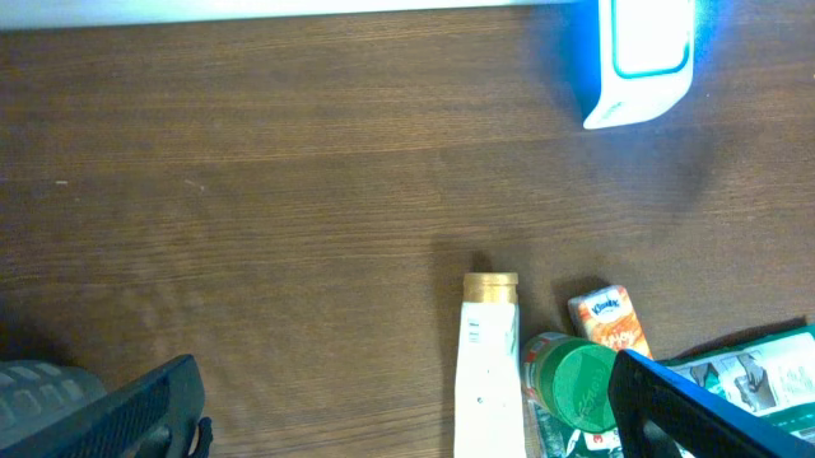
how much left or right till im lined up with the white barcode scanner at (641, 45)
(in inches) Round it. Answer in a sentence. I need to move sideways to line up with the white barcode scanner at (641, 45), and the move is 8 in right.
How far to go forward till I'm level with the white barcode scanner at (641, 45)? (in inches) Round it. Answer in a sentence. Along the gripper's pointing direction, the white barcode scanner at (641, 45) lies ahead of the fingertips by 13 in.
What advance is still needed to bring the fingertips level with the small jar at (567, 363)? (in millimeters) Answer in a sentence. The small jar at (567, 363) lies ahead of the gripper tips, along the gripper axis, by 163 mm.
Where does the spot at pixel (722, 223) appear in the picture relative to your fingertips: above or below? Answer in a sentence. The spot at pixel (722, 223) appears above the fingertips in the picture.
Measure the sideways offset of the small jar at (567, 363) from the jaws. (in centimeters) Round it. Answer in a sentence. The arm's lateral step to align the jaws with the small jar at (567, 363) is 12 cm right.
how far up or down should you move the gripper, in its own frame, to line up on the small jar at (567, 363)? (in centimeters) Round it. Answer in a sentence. The up/down offset of the small jar at (567, 363) from the tool axis, in the gripper's own frame, is 15 cm down.
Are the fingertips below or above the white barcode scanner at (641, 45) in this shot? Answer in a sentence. In the shot, the fingertips are below the white barcode scanner at (641, 45).
